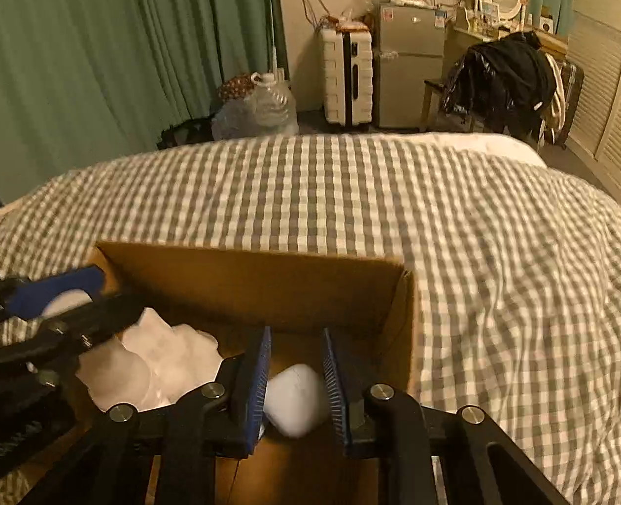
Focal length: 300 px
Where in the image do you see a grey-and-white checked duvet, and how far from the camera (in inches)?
[494, 244], 11.0 inches
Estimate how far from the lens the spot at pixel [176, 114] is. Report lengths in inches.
75.4
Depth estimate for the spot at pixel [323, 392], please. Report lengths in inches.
7.6
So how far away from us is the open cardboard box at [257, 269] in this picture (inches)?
6.7
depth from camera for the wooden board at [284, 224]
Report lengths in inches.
No wooden board in this image
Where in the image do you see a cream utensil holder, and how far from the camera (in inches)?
No cream utensil holder visible
